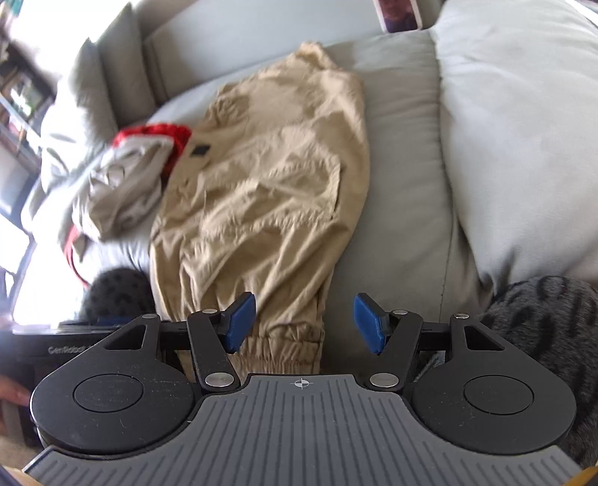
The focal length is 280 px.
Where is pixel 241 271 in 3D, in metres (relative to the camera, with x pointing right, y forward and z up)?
(-0.050, 0.208, -0.023)

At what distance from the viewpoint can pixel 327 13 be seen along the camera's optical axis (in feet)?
1.457

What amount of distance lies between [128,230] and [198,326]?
328 millimetres

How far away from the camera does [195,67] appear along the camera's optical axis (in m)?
0.666

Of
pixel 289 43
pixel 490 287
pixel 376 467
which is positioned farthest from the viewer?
pixel 289 43

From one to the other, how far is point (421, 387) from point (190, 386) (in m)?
0.053

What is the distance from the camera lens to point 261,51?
566 millimetres

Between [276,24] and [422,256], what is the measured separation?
24.25 inches

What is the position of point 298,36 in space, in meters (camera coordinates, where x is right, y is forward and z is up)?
(-0.019, 0.508, 0.461)

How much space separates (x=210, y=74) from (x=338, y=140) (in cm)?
64.2

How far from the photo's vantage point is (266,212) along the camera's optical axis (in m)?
0.229

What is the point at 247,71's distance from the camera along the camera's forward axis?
0.585m

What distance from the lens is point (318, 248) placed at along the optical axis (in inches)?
7.62

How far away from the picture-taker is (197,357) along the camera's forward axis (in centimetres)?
6.7

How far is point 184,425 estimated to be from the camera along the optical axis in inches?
1.65

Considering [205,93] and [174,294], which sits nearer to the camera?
[174,294]

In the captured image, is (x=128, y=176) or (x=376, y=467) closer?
(x=376, y=467)

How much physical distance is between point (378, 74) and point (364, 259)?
325 mm

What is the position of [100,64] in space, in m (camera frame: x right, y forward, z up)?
(-0.738, 0.633, 0.631)

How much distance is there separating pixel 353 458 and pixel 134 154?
49.1cm

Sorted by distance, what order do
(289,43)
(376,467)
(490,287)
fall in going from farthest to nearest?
(289,43) → (490,287) → (376,467)

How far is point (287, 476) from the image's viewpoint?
1.29 inches

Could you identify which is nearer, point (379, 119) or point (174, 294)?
point (174, 294)
